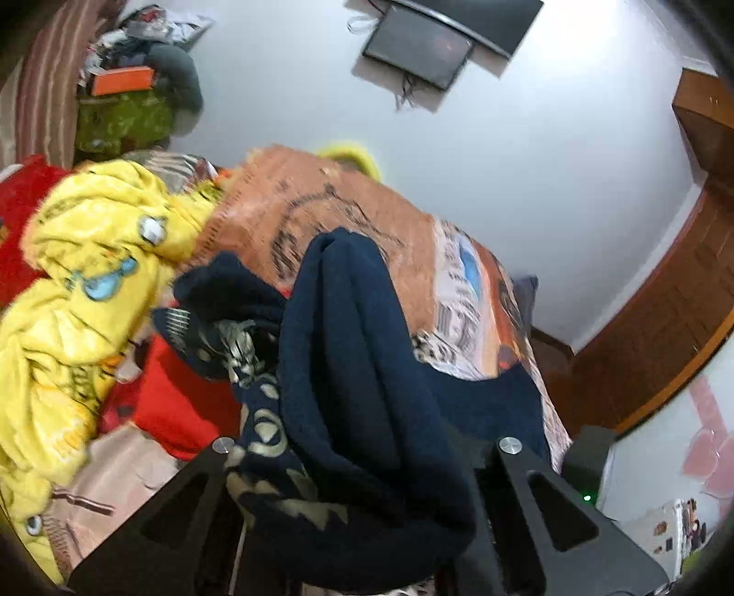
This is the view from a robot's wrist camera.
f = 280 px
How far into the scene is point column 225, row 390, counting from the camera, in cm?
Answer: Approximately 20.4 cm.
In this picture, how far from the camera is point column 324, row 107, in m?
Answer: Looks like 0.918 m.
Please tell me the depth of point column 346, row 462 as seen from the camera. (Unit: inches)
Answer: It's roughly 2.7 in from the lens.
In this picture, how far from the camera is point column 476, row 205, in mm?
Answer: 1138 mm.
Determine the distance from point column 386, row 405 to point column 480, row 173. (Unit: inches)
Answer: Roughly 47.8 in in a straight line.
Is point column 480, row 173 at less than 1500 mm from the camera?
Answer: yes
